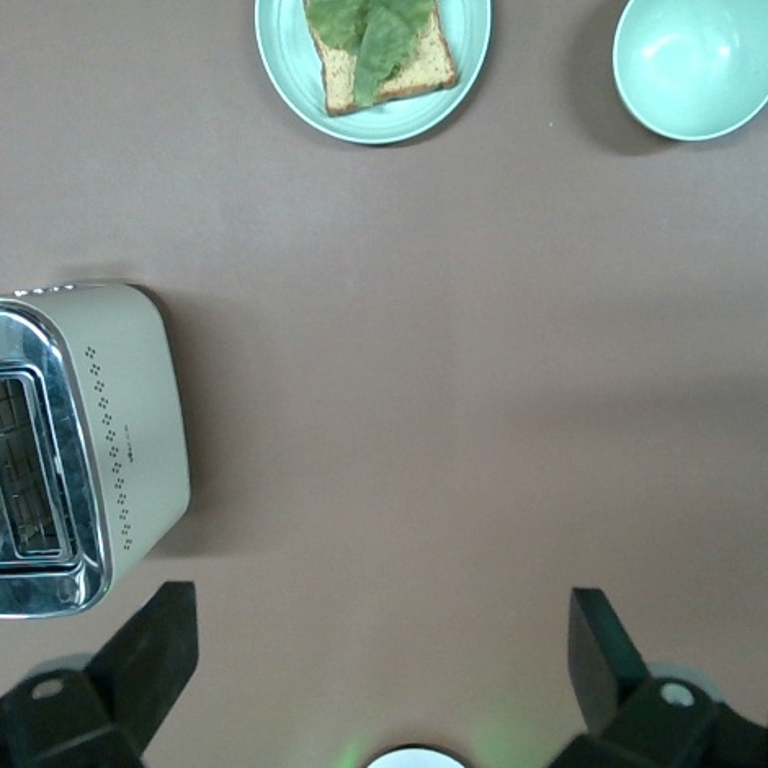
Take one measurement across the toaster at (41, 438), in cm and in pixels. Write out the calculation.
True span ≈ 25.0 cm
Endpoints: (20, 291), (66, 613)
Span in pixels = √((66 - 20)² + (613 - 291)²) = 325 px
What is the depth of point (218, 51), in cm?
55.8
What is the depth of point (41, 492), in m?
0.486
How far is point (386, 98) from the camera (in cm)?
54.5
